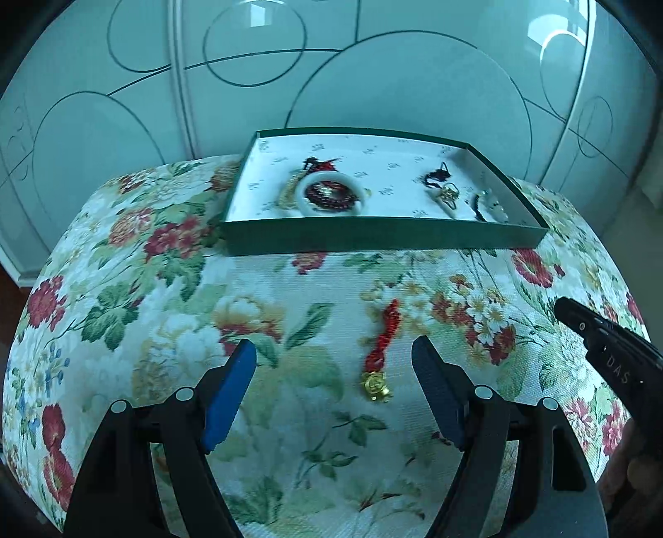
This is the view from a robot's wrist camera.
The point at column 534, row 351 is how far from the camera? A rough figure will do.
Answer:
15 centimetres.
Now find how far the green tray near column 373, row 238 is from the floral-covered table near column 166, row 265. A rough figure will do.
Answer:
18 centimetres.
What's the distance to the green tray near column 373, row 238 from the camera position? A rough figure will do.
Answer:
20 centimetres.
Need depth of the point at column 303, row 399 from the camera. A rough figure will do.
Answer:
13 centimetres.
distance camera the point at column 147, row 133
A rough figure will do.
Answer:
30 centimetres.
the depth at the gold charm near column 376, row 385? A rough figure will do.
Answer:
14 centimetres.
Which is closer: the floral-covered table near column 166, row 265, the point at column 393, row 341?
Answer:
The point at column 393, row 341.
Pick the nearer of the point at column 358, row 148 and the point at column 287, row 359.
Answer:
The point at column 287, row 359.
